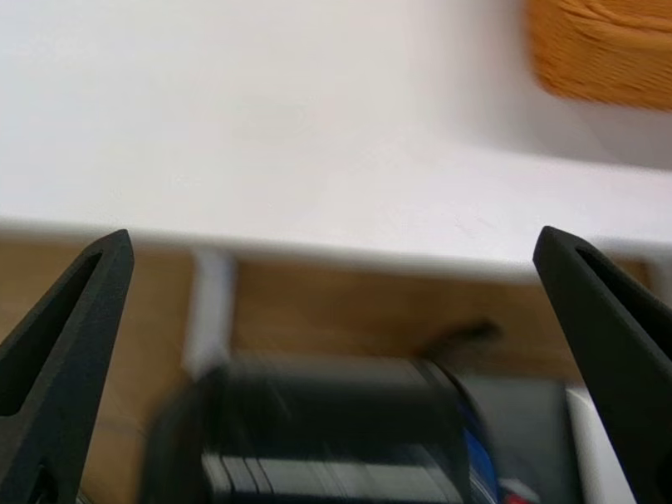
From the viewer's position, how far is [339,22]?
16.58 inches

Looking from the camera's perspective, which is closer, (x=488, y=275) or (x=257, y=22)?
(x=488, y=275)

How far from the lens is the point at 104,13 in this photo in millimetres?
391

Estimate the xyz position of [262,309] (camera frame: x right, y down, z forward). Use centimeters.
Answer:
(-13.8, 10.7, 99.4)

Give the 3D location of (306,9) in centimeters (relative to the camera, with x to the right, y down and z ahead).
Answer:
(-2.3, -19.0, 42.3)

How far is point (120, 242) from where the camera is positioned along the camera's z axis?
11.2cm

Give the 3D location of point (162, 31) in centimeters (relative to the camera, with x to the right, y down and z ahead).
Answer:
(-12.8, -16.2, 39.1)

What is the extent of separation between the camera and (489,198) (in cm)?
36.1

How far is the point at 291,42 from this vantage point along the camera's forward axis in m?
0.40

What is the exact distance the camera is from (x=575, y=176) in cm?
37.8

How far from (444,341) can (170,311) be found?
1.694 ft

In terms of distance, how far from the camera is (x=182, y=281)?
102.0cm

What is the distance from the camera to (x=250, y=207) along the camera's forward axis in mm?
332

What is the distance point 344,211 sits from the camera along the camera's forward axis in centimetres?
34.0

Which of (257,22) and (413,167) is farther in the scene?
(257,22)

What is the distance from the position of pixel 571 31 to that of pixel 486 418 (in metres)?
0.24

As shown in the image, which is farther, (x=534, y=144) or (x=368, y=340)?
(x=368, y=340)

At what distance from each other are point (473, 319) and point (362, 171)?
0.74 m

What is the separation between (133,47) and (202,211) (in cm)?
14.8

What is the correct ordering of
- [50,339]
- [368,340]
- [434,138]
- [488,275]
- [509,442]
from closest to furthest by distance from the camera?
[50,339] → [509,442] → [488,275] → [434,138] → [368,340]

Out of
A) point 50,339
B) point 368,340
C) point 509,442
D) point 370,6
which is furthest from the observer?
point 368,340

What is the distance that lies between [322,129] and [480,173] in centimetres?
11.1

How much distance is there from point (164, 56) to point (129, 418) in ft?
2.35
